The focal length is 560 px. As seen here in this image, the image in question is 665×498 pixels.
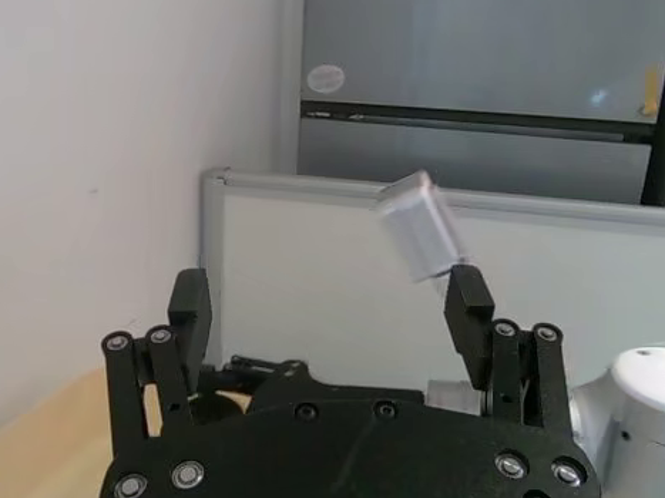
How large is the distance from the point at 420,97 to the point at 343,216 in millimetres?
451

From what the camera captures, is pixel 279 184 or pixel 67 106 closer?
pixel 67 106

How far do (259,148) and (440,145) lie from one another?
1.217 feet

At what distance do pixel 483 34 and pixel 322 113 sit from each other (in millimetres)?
332

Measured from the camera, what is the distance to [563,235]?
68.1 centimetres

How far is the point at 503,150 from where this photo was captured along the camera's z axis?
107.3cm

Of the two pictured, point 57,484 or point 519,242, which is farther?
point 519,242

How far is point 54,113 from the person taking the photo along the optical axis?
0.454 m

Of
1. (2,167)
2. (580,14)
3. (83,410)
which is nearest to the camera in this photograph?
(2,167)

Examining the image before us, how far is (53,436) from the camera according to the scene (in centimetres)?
50.0

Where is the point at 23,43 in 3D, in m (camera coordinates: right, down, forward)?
(-0.230, -0.153, 0.405)

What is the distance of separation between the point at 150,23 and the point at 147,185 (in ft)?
0.563

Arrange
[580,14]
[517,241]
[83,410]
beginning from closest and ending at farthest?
[83,410]
[517,241]
[580,14]

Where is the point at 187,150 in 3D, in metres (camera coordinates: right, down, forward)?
(-0.180, -0.123, 0.687)

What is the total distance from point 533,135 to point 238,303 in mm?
650

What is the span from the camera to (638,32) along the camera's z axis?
0.990m

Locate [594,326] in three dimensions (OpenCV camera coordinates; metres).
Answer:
(0.326, 0.096, 0.703)

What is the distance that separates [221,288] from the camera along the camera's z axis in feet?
2.519

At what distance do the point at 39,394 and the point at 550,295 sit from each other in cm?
58.0

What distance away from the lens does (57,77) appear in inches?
17.58

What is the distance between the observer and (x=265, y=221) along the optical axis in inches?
28.90

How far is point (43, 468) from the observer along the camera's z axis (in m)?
0.480
